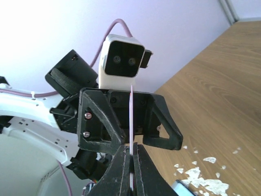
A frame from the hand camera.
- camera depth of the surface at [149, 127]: 19.8 cm
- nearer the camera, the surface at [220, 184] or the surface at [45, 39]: the surface at [220, 184]
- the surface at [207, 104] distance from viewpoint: 45.5 cm
